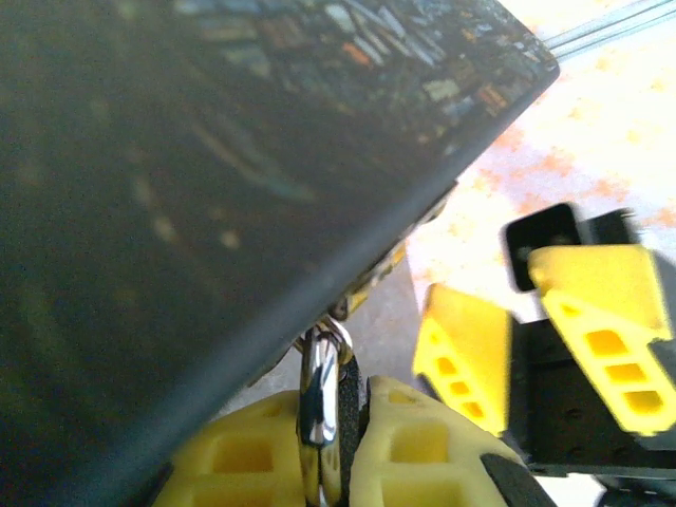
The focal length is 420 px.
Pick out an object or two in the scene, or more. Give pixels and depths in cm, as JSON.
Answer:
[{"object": "dark box", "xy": [190, 190], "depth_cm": 5.0}, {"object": "padlock", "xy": [317, 386], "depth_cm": 6.6}]

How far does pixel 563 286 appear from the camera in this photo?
0.12 metres

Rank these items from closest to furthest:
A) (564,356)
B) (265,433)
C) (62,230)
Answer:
(62,230), (265,433), (564,356)

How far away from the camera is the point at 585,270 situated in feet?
0.41

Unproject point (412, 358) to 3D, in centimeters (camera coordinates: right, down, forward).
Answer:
(11.0, 14.3, 57.1)

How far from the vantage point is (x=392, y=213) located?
6.1 centimetres

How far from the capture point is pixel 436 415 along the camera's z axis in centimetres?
7.5

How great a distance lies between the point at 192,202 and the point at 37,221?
0.02m

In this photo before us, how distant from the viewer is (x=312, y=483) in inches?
2.50

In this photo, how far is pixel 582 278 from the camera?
0.401 feet

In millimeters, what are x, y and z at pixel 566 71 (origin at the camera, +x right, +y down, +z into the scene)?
(415, -325, 730)

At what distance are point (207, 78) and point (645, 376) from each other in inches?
5.49

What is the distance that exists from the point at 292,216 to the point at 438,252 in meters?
0.74

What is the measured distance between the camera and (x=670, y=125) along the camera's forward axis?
0.65m

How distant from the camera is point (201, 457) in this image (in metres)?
0.06

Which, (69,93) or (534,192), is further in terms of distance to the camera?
(534,192)

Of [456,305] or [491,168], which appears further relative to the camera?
[491,168]

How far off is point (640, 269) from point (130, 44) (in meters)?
0.14
